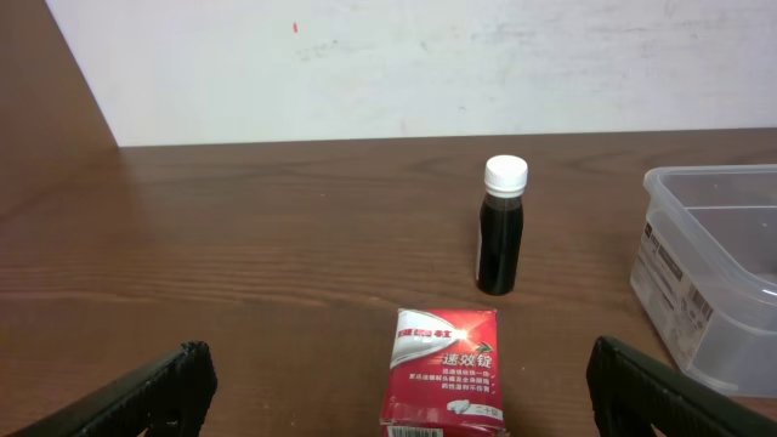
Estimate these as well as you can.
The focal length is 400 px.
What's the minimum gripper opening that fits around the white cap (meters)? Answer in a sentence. The breadth of the white cap is about 0.029 metres.
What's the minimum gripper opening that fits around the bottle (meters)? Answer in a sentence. The breadth of the bottle is about 0.031 metres.
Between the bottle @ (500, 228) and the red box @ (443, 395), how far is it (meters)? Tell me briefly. Straight-line distance, the red box @ (443, 395) to the bottle @ (500, 228): 0.140 metres.
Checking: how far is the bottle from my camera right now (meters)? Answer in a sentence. The depth of the bottle is 0.296 metres.
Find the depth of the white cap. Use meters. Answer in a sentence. The scene depth at the white cap is 0.274 metres.
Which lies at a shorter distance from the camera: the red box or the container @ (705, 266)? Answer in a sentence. Between the container @ (705, 266) and the red box, the nearer to the camera turns out to be the red box.
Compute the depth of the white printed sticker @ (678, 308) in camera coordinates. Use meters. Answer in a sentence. The distance from the camera to the white printed sticker @ (678, 308) is 0.263 metres.
